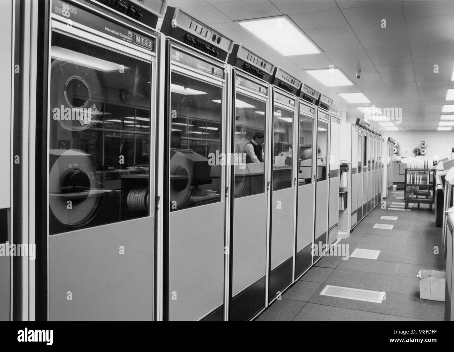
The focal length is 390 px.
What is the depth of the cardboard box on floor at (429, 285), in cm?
378.1
